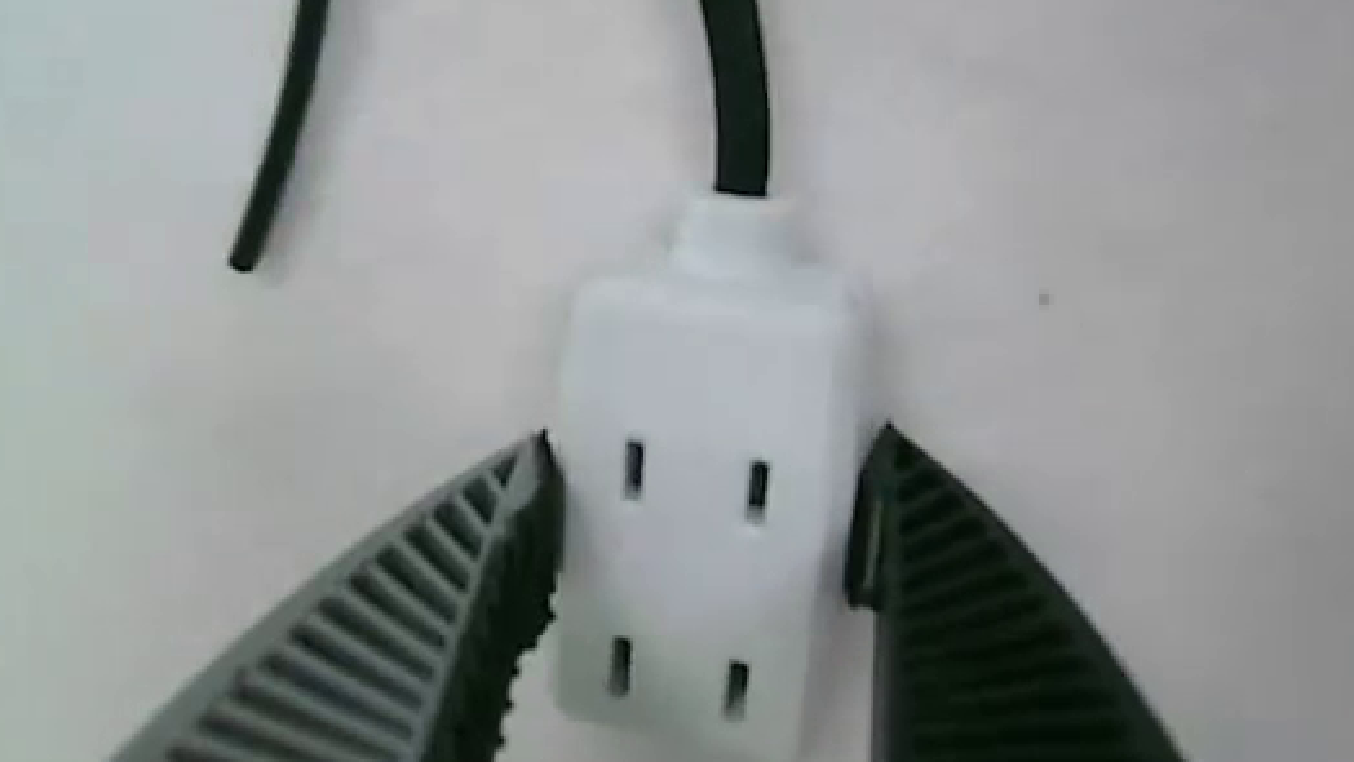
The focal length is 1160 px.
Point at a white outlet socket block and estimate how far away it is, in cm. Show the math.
Location: (709, 535)
Edge pixels: (644, 727), (759, 200)
Apparent size = sqrt((759 - 644)^2 + (727 - 200)^2) = 539 px
Actual size: about 5.2 cm
Distance = focal length * actual size / apparent size = 1160 * 5.2 / 539 = 11.2 cm
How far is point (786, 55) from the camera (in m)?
0.110
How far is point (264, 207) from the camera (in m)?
0.125
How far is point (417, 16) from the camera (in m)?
0.116
